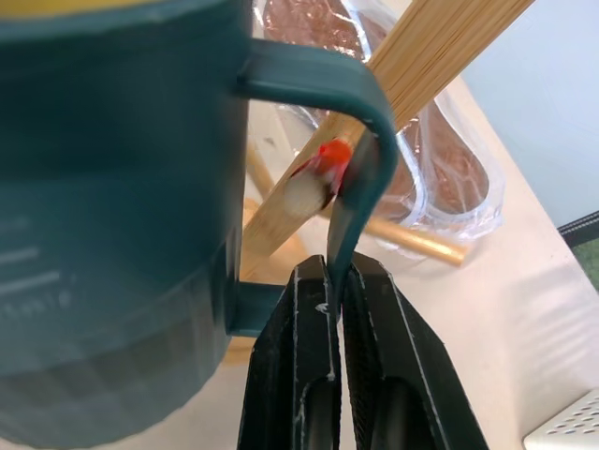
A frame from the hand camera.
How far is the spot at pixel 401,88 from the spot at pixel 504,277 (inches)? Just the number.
12.9
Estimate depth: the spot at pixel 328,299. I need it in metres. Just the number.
0.072
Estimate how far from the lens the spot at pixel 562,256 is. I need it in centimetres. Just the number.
42.4
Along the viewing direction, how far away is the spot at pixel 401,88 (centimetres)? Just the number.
9.8
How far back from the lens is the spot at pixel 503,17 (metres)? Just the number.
0.080
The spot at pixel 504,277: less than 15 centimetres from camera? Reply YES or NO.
NO
